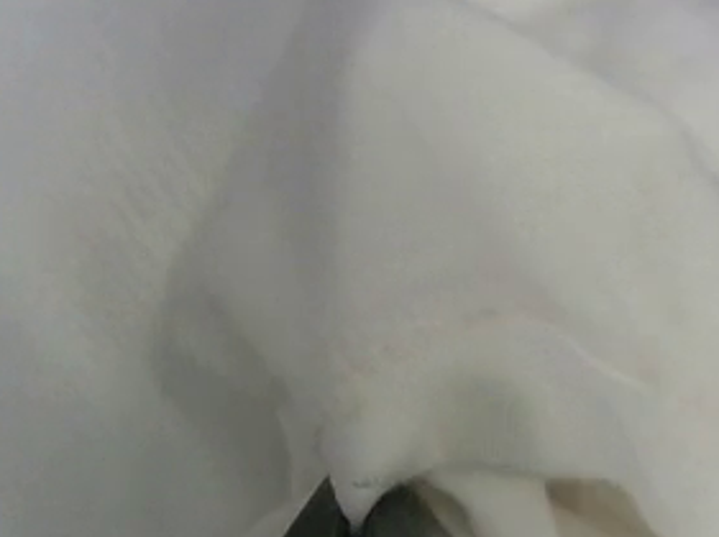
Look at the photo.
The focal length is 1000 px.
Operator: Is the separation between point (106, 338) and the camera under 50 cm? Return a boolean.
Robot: true
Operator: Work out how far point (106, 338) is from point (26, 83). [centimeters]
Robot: approx. 6 cm
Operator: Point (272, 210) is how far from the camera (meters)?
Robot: approx. 0.22 m
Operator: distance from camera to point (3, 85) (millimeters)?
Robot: approx. 226 mm
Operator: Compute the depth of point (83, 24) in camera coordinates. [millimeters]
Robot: approx. 231 mm
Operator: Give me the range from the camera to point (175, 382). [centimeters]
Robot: approx. 23 cm
